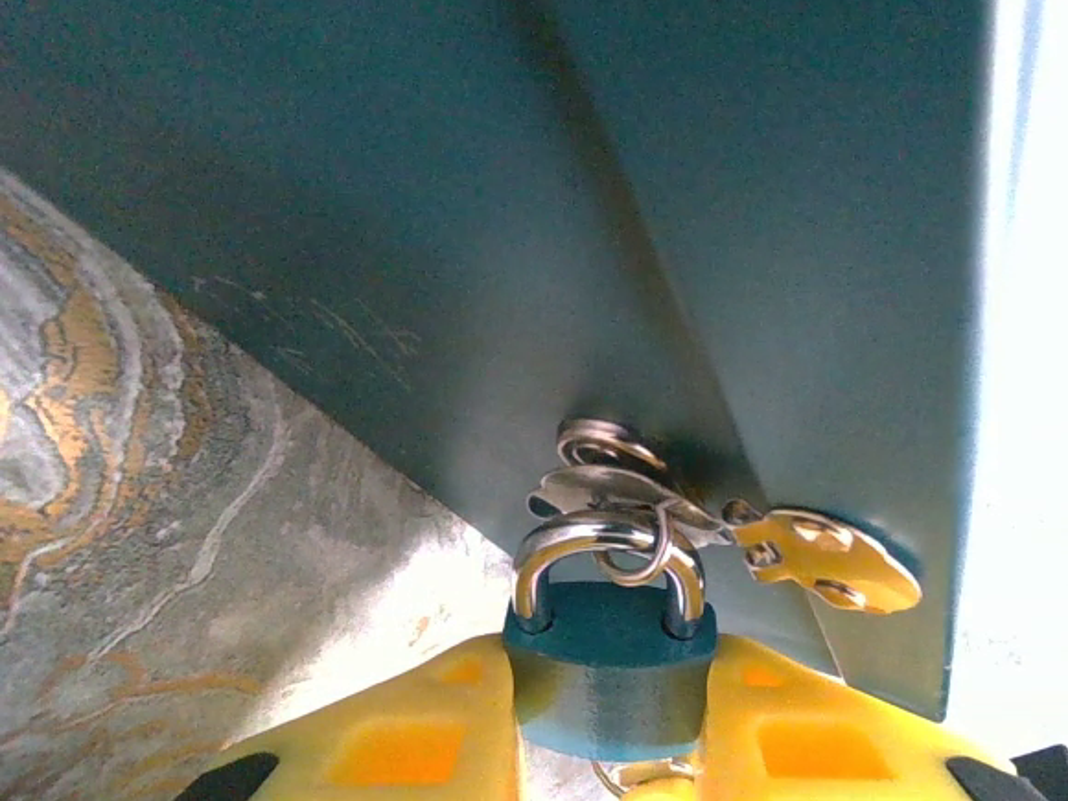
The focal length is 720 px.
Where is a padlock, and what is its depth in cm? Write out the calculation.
Pixel: (612, 660)
Edge pixels: (503, 636), (717, 636)
Size in the image = 717 - 503 = 214 px
Actual size ≈ 2.6 cm
Distance from the camera = focal length × actual size / size in the image = 720 × 2.6 / 214 = 8.7 cm
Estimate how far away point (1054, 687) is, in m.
0.51
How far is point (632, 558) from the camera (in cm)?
9.6
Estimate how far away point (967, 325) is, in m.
0.04
